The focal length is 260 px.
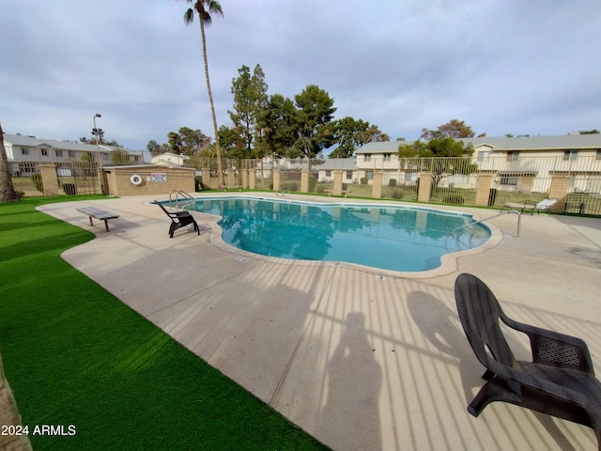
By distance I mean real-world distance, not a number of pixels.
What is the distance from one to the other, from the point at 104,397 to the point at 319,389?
1722mm

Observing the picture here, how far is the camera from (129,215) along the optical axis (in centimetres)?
995

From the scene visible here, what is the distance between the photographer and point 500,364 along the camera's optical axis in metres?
1.76

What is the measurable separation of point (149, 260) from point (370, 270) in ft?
14.1

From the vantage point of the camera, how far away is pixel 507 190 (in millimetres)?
18047

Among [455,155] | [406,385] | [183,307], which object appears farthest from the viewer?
[455,155]

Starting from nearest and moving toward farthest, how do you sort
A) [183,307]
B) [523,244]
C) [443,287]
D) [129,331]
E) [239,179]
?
[129,331] → [183,307] → [443,287] → [523,244] → [239,179]

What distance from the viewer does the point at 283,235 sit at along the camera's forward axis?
9.51 m

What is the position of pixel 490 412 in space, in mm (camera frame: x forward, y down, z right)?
(2041, 1466, 1496)

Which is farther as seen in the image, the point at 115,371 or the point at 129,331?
the point at 129,331

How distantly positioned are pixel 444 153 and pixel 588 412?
20470mm

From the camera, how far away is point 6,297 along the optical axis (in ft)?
11.7

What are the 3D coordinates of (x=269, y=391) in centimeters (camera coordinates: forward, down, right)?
(217, 139, -26)

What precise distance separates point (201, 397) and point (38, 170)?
2072 centimetres

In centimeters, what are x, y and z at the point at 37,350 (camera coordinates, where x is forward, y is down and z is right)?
(255, 123, -259)

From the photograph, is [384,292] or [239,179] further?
[239,179]

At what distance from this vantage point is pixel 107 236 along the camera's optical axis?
6.93 m

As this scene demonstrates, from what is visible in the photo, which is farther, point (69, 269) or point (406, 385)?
point (69, 269)

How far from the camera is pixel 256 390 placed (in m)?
2.18

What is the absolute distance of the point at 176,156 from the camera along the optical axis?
4041 centimetres

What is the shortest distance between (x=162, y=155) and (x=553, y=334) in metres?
48.9

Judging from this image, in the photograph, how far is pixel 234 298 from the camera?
3699 millimetres

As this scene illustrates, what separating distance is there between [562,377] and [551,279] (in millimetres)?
3484
